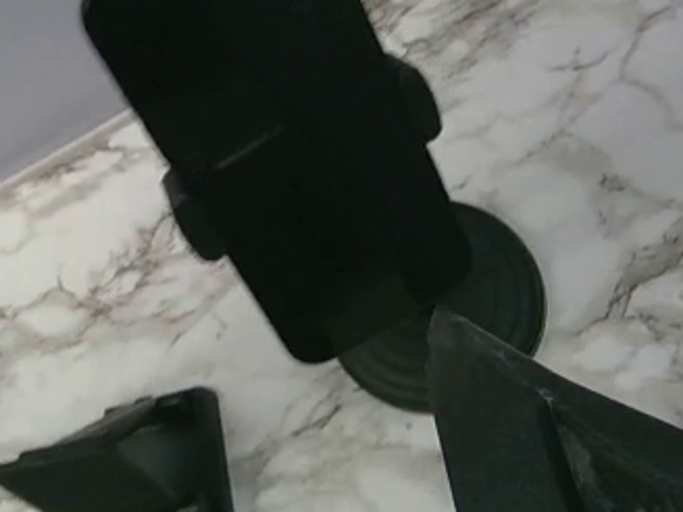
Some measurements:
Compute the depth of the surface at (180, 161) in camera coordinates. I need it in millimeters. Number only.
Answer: 230
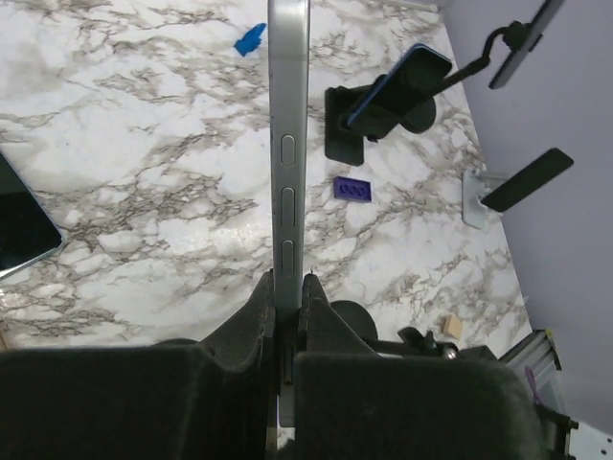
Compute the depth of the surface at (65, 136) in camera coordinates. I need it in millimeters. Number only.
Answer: 372
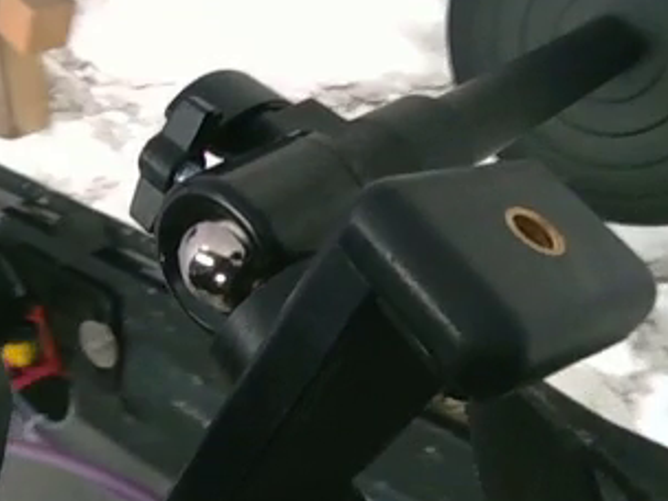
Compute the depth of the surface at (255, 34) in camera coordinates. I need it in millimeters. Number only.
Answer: 339
